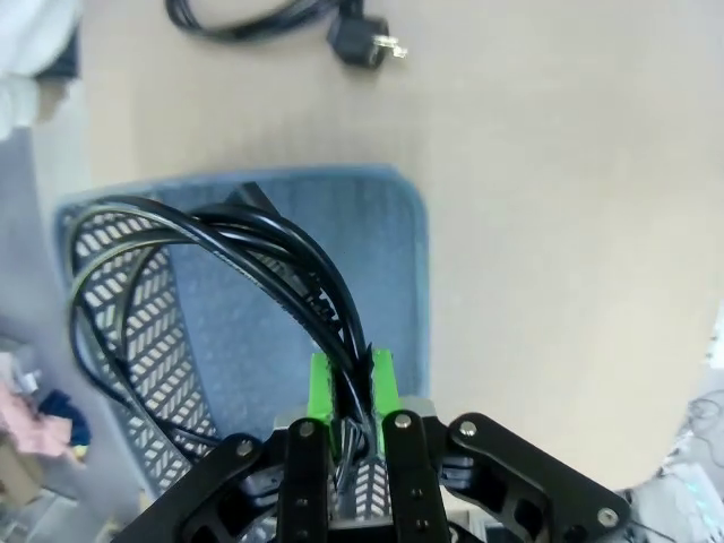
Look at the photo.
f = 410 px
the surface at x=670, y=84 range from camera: 234 mm
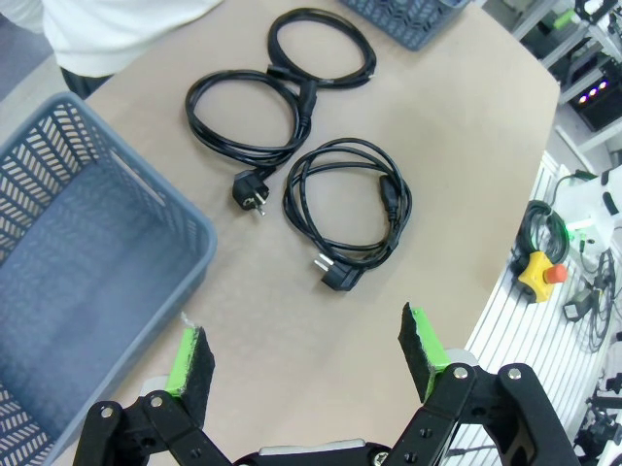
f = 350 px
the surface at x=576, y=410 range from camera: 617 mm
